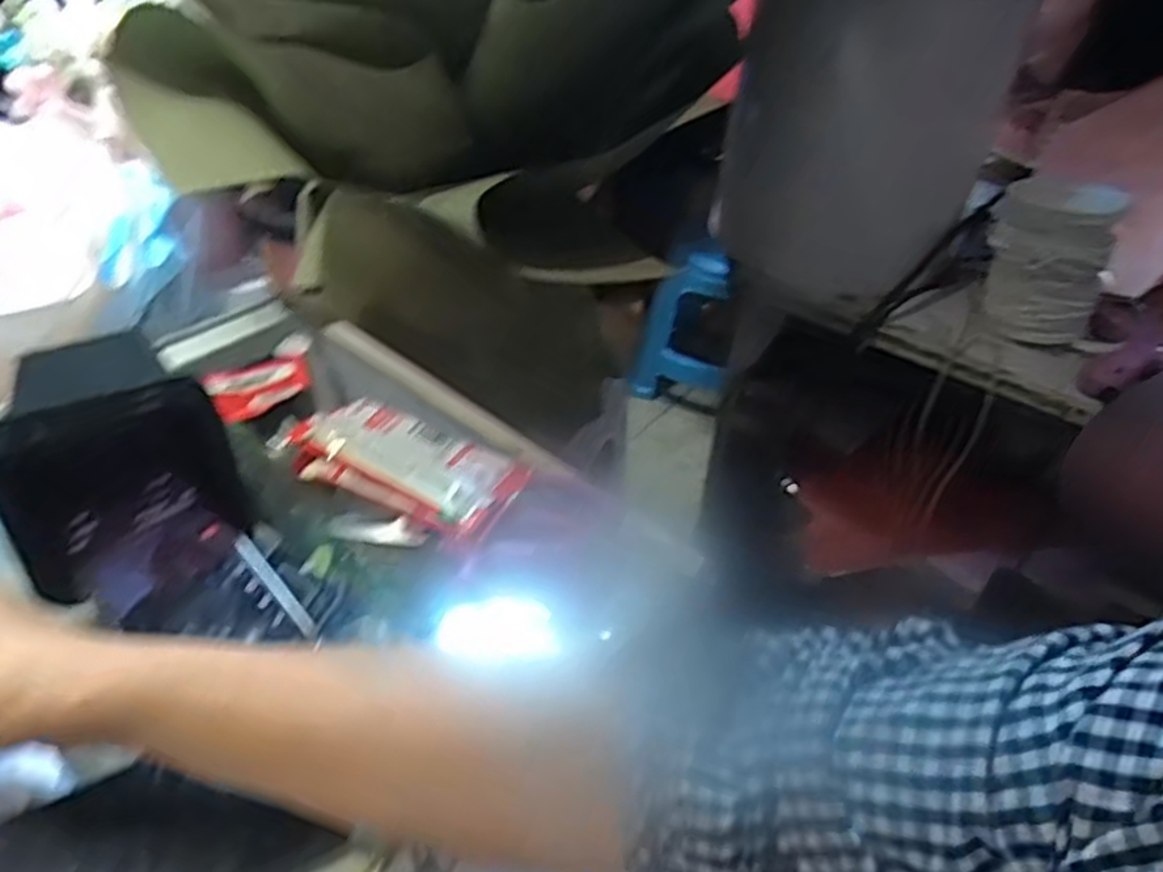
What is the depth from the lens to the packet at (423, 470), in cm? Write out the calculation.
Edge pixels: (298, 422), (504, 510)
Physical size across the line of sight ≈ 13.1 cm
Size in the image = √((504 − 298)² + (510 − 422)²) = 224 px
Focal length ≈ 880 px
Depth = focal length × physical size ÷ size in the image = 880 × 13.1 ÷ 224 = 51.5 cm
